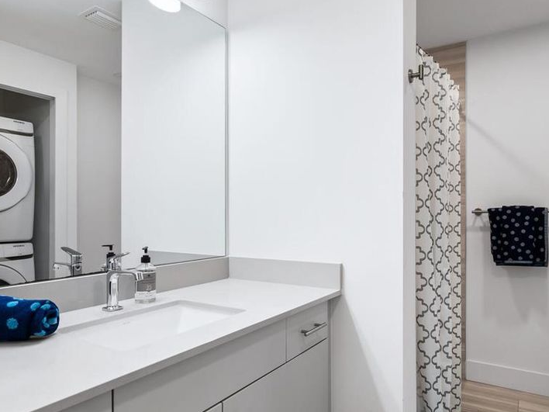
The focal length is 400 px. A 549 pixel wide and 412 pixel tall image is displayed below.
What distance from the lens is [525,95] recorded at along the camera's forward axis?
2683mm

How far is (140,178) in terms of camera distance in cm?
160

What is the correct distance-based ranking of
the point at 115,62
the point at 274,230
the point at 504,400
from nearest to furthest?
the point at 115,62
the point at 274,230
the point at 504,400

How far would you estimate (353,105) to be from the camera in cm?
158

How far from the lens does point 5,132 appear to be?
1.14 meters

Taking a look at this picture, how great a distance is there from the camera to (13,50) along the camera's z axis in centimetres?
119

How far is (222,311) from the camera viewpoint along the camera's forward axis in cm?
136

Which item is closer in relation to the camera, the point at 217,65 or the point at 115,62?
the point at 115,62

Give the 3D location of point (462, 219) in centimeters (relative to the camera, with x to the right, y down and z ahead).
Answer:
(138, 10, 289)

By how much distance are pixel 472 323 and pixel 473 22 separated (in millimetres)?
2072

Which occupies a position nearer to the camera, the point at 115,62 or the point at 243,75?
the point at 115,62

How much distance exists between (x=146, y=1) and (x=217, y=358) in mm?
1402

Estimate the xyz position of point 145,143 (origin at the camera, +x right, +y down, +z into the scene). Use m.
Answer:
(-0.53, -0.26, 1.65)

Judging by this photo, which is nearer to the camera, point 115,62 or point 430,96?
point 115,62

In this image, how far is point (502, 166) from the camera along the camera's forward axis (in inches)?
108

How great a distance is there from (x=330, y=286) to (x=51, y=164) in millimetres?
1090

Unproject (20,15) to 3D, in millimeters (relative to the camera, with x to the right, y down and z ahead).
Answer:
(-769, -575, 1227)

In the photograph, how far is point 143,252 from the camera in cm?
158

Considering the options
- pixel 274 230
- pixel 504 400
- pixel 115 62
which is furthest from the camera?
pixel 504 400

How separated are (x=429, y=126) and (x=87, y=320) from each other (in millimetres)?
1609

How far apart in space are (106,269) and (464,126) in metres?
2.62

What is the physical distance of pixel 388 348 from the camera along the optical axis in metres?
1.48

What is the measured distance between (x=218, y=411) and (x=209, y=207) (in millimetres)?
1034
